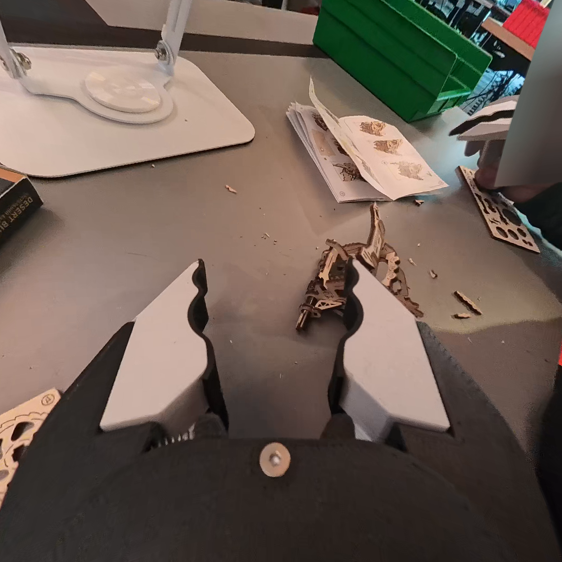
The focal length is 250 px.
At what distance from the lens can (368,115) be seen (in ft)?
1.40

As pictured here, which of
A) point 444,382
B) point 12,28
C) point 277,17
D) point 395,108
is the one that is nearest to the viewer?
point 444,382

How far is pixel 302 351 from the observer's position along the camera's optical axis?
0.18m

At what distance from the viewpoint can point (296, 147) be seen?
310 millimetres

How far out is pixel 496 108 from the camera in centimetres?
33.5

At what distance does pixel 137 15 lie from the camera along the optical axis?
340 millimetres

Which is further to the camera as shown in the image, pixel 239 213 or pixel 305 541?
pixel 239 213

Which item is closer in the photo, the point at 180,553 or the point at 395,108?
the point at 180,553

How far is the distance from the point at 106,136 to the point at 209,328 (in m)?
0.19

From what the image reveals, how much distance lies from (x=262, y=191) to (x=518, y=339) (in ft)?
1.00

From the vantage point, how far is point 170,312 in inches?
3.62

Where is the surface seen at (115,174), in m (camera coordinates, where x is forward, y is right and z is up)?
(0.201, -0.134, 0.086)

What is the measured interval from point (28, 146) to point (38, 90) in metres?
0.06

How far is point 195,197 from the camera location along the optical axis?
218mm

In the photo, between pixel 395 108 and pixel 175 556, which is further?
pixel 395 108

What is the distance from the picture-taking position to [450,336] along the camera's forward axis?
0.770ft

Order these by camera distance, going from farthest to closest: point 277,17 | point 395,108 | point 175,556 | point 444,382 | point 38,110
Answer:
point 277,17 → point 395,108 → point 38,110 → point 444,382 → point 175,556

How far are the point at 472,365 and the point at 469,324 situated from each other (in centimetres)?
4.4

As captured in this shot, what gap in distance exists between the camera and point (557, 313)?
1.029 ft

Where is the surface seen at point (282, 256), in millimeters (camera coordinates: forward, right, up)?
(217, 1, 22)

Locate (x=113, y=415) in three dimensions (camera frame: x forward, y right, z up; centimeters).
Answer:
(5.9, -4.1, -3.2)

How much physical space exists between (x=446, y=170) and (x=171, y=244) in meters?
0.45

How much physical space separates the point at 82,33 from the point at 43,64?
9.7 centimetres
